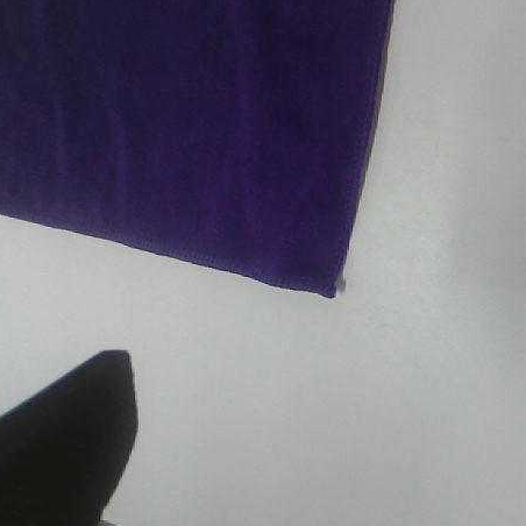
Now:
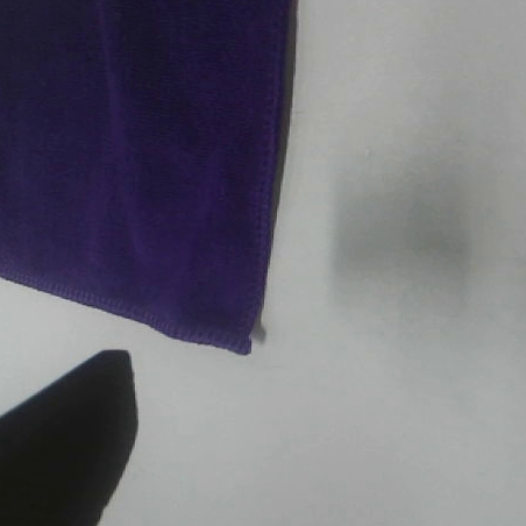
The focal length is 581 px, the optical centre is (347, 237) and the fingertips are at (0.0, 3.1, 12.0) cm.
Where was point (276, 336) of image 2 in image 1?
[355, 286]
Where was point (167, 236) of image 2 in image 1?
[274, 209]
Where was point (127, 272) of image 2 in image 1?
[238, 238]
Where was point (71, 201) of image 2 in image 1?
[197, 184]
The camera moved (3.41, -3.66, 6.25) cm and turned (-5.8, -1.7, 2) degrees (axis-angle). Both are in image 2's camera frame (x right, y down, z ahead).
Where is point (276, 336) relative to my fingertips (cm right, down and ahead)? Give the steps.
Match in image 1: (355, 286)
Lens distortion: small
With the camera's turn undone = (355, 286) rotated by (5.8, 1.7, -2) degrees = (373, 226)
Shift in y = 226 − 336 = -110 px
Pixels from centre = 226 − 237 = -11 px
Depth = (focal length × move down − pixels from centre × move ahead) ÷ shift = (581 × (-3.66) − (-11) × 6.25) ÷ (-110) = (-2126.46 − (-68.75)) ÷ (-110) = -2057.71 ÷ (-110) = 18.7 cm
Right of the camera = (x − centre x) × depth ÷ focal length = (276 − 347) × 18.7 ÷ 581 = -2.3 cm
Down from the camera = (y − centre y) × depth ÷ focal length = (336 − 237) × 18.7 ÷ 581 = 3.2 cm
Offset = (right, down, depth) − fingertips = (-2.3, 3.2, 18.7) − (0.0, 3.1, 12.0) = (-2.3, 0.1, 6.7) cm
Would the fingertips close on that exact spot? no
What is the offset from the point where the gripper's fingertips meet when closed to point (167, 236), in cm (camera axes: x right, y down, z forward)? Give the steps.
Match in image 1: (274, 209)
Lens distortion: small
With the camera's turn undone = (274, 209) rotated by (5.8, 1.7, -2) degrees = (289, 152)
Shift in x = 289 − 167 = 122 px
Pixels from centre = 289 − 347 = -58 px
Depth = (focal length × move right − pixels from centre × move ahead) ÷ shift = (581 × 3.41 − (-58) × 6.25) ÷ 122 = (1981.21 − (-362.5)) ÷ 122 = 2343.71 ÷ 122 = 19.2 cm
Right of the camera = (x − centre x) × depth ÷ focal length = (167 − 347) × 19.2 ÷ 581 = -5.9 cm
Down from the camera = (y − centre y) × depth ÷ focal length = (236 − 237) × 19.2 ÷ 581 = 0.0 cm
Offset = (right, down, depth) − fingertips = (-5.9, 0.0, 19.2) − (0.0, 3.1, 12.0) = (-5.9, -3.1, 7.2) cm
Would the fingertips close on that exact spot? no
